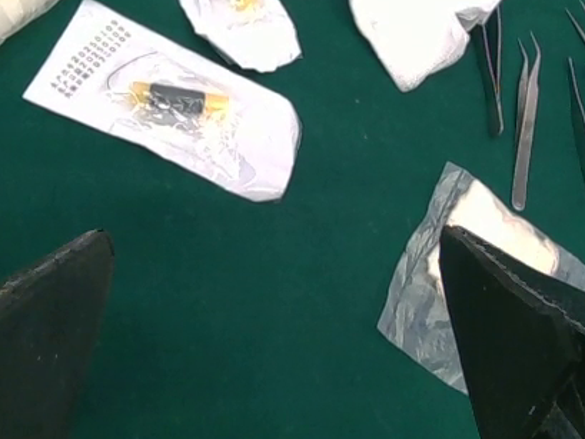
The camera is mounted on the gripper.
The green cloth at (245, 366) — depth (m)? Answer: The depth is 0.222 m.
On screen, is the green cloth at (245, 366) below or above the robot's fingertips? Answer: The green cloth at (245, 366) appears below the robot's fingertips in the frame.
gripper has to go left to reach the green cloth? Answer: Yes
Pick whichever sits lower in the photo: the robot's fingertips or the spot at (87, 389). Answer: The spot at (87, 389) is lower in the photo.
